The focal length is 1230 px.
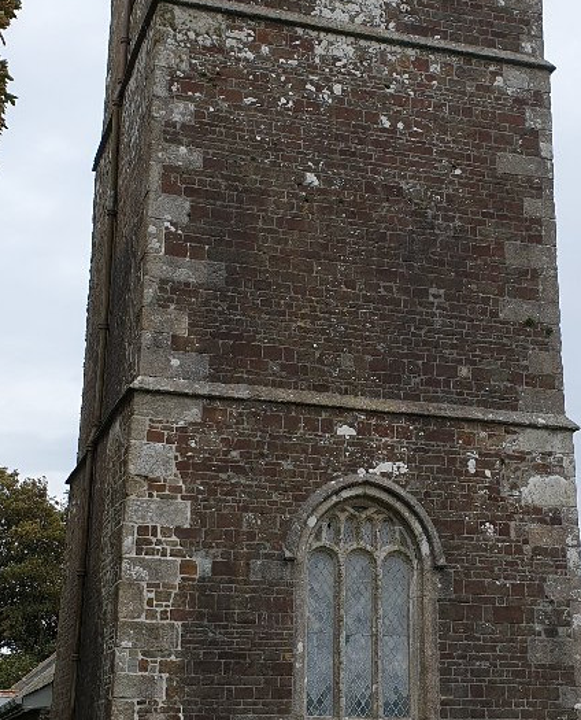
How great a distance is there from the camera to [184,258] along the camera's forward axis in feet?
41.0

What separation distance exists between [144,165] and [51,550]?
27.0 metres

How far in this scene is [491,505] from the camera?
12.7 meters

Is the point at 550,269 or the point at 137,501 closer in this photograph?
the point at 137,501

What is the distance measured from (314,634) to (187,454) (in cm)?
214

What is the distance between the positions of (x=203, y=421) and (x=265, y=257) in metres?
1.91

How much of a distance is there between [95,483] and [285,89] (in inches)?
190

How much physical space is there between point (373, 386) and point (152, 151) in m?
3.31

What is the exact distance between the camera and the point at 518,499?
1277cm

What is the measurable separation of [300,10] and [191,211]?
2876 millimetres

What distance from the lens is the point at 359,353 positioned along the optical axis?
1281cm

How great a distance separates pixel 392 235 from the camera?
13329 mm

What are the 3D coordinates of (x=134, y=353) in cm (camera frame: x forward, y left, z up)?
(1249, 156, 7)

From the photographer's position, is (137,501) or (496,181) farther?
(496,181)

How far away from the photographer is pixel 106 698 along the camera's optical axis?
37.2 ft

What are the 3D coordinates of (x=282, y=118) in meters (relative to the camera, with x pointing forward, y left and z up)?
(13.36, 0.08, 2.60)

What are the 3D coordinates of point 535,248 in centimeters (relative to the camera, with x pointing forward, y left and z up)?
(1374, -274, 125)

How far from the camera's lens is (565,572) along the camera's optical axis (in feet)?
41.6

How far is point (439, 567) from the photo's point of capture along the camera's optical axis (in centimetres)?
1225

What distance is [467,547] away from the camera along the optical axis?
12.5 m
